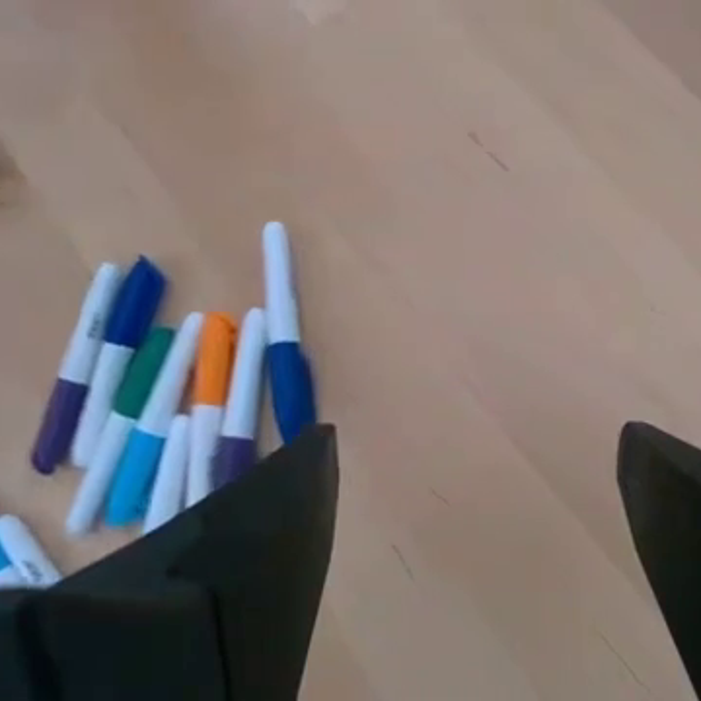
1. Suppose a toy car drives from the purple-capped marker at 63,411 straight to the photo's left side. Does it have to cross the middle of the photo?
no
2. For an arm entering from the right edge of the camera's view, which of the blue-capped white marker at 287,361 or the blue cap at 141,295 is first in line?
the blue-capped white marker
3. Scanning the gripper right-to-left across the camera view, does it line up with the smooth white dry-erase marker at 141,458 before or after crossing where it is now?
after
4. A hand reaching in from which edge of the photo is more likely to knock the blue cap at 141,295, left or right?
left
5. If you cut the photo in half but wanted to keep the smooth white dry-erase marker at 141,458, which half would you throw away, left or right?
right
